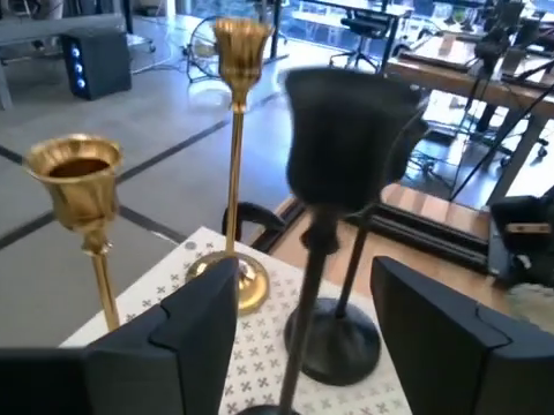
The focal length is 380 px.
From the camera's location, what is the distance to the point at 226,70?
0.197 m

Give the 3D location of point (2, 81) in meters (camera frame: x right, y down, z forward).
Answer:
(-1.901, -0.876, 2.553)

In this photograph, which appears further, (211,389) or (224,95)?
(224,95)

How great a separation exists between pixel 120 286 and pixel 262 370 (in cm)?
143.8

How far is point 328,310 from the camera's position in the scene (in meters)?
0.271

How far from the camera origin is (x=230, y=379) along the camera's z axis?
240 mm

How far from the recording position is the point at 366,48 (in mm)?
4094

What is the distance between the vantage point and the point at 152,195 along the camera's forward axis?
80.87 inches

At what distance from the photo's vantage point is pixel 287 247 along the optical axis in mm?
588

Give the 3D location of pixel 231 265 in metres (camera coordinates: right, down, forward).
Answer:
(-0.012, 0.015, 0.098)

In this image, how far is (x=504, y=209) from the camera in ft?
1.265

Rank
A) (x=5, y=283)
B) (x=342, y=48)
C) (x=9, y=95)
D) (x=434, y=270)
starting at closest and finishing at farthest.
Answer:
1. (x=434, y=270)
2. (x=5, y=283)
3. (x=9, y=95)
4. (x=342, y=48)

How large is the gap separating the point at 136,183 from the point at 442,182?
1807 millimetres

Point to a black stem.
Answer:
(305, 301)

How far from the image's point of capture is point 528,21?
2.121 m

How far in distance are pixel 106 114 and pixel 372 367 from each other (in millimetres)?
2993

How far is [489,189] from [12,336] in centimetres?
263.8

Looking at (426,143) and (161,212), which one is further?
(426,143)
